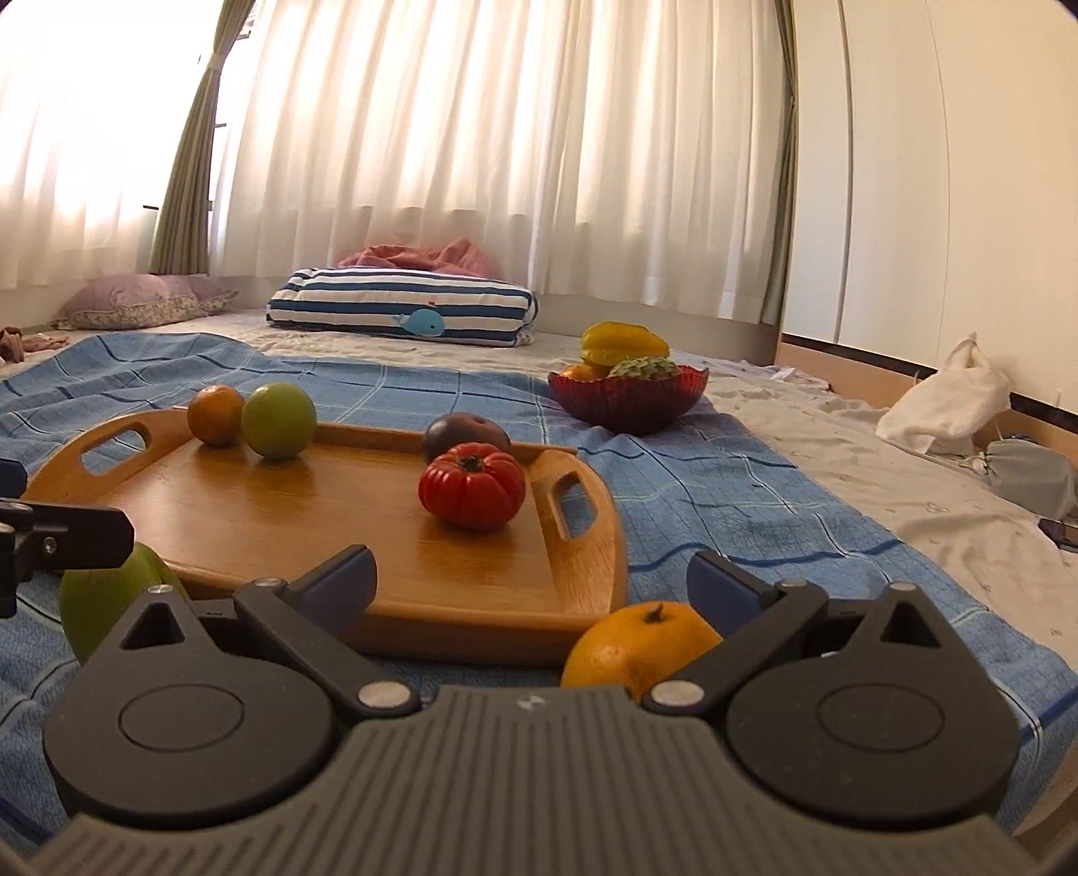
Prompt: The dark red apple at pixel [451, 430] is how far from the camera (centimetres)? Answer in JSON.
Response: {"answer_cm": 35.2}

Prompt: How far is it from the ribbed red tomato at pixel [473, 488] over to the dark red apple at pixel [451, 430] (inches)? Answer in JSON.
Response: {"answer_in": 3.2}

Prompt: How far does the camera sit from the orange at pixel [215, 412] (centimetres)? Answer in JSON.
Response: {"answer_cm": 33.9}

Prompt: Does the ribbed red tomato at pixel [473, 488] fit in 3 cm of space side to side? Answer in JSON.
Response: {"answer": false}

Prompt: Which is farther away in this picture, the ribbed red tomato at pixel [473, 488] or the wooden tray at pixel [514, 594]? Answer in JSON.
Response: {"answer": "ribbed red tomato"}

